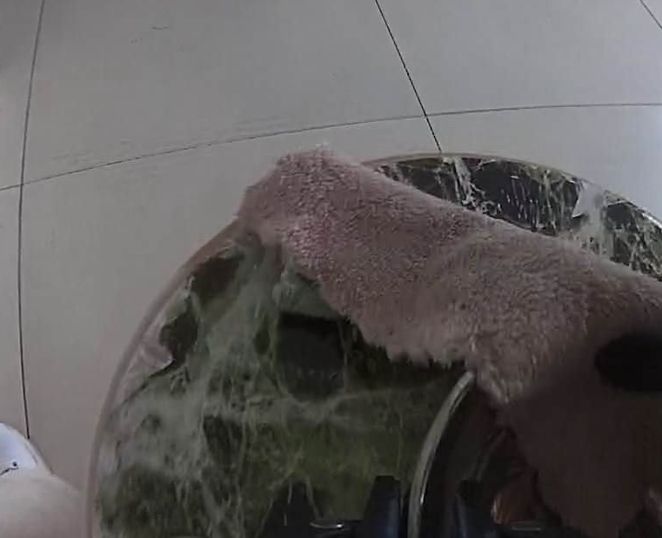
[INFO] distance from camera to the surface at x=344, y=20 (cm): 111.6
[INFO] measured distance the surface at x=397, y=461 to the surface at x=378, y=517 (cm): 9.6
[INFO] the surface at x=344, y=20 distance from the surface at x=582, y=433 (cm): 107.7
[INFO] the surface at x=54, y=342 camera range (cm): 77.5
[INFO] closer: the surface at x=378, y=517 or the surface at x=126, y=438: surface at x=378, y=517
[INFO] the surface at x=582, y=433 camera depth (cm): 16.0
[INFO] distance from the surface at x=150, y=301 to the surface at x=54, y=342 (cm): 13.8
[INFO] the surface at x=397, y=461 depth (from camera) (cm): 20.9
